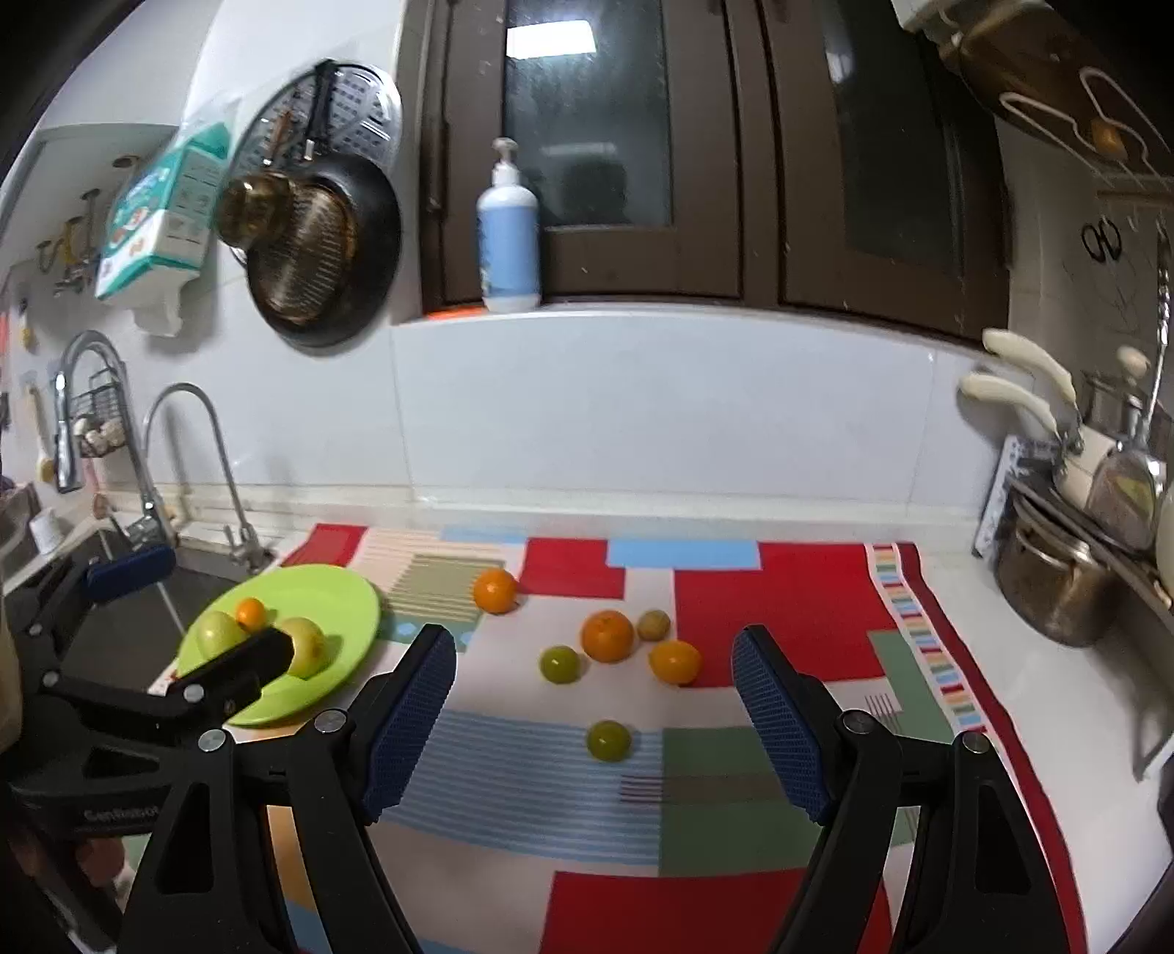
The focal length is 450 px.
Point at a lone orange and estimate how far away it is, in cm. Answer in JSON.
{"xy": [496, 589], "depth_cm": 37.8}
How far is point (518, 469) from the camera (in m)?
0.481
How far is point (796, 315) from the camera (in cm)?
42.0
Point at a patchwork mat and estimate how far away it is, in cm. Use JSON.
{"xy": [771, 610], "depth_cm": 38.1}
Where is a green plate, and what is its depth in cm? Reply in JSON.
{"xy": [345, 610], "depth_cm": 36.8}
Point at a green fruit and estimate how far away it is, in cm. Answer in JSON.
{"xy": [560, 665], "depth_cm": 31.1}
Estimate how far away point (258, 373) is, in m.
0.454
